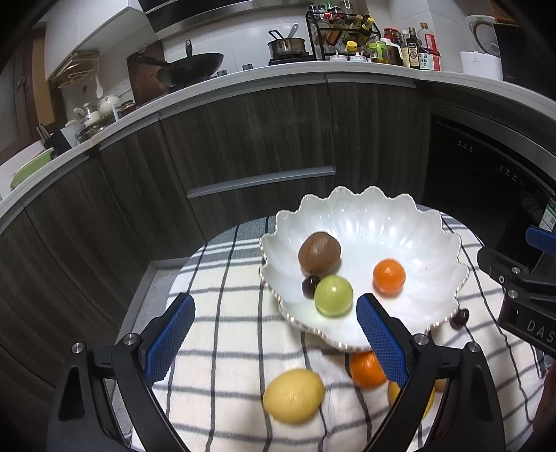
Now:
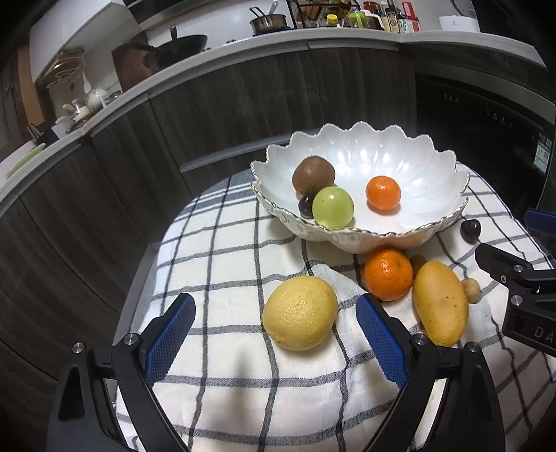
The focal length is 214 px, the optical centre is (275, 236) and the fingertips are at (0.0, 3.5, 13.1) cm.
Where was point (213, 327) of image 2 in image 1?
[220, 391]
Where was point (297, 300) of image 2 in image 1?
[291, 397]
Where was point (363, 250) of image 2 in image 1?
[353, 349]
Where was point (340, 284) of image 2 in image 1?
[329, 370]
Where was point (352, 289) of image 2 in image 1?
[339, 376]
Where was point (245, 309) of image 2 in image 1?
[247, 381]
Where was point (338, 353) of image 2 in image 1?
[320, 425]
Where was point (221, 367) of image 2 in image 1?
[227, 424]
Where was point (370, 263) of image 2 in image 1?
[357, 360]
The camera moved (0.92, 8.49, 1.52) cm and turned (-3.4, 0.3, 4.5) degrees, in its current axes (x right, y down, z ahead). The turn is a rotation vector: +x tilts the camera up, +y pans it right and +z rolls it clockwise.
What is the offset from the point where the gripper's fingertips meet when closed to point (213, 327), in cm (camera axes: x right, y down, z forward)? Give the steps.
Match in image 1: (220, 391)
Lens distortion: too large to triangulate
Estimated depth ≈ 19.1 cm
Right of the camera ≈ -6.0 cm
Down from the camera ≈ 8.9 cm
Offset = (right, down, depth) − fingertips = (-6.0, 8.9, 19.1) − (0.0, 3.5, 13.1) = (-6.0, 5.4, 6.0) cm
Between the fingers? no
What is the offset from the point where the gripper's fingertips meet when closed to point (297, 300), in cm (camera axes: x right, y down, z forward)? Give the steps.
Match in image 1: (291, 397)
Lens distortion: too large to triangulate
Estimated depth ≈ 13.8 cm
Right of the camera = (x − centre x) × depth / focal length = (297 − 275) × 13.8 / 214 = 1.4 cm
Down from the camera = (y − centre y) × depth / focal length = (300 − 236) × 13.8 / 214 = 4.1 cm
Offset = (right, down, depth) − fingertips = (1.4, 4.1, 13.8) − (0.0, 3.5, 13.1) = (1.4, 0.6, 0.7) cm
Between the fingers? maybe
